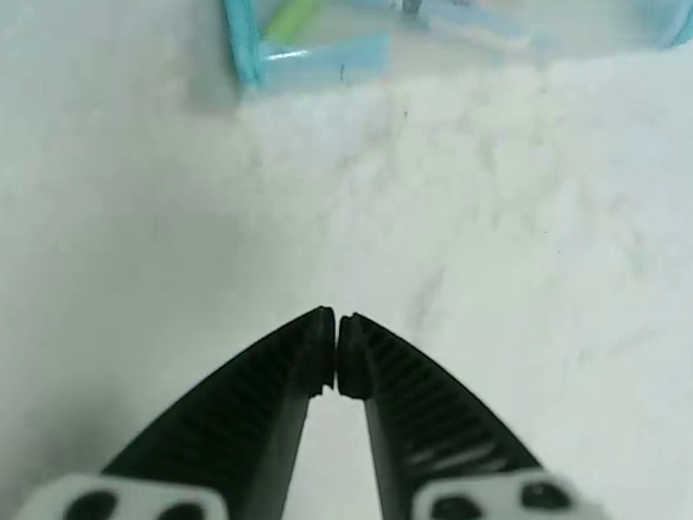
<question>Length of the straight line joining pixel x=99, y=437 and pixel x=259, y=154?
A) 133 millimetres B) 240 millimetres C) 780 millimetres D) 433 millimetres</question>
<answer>A) 133 millimetres</answer>
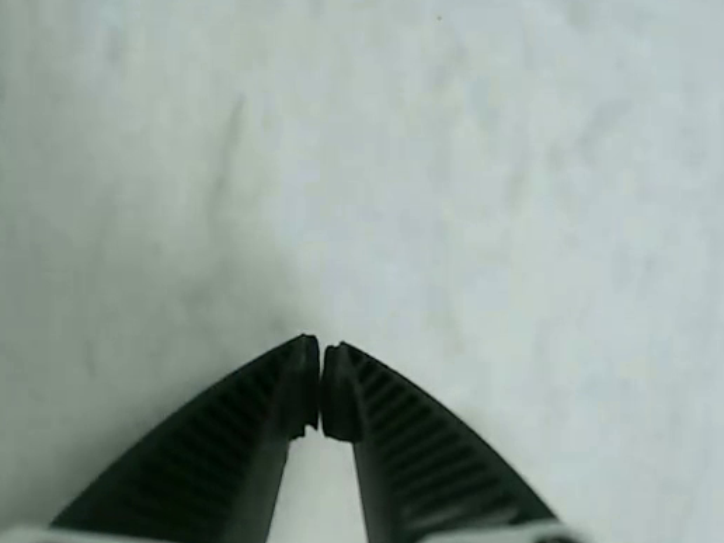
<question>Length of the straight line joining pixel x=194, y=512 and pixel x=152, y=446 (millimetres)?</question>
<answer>17 millimetres</answer>
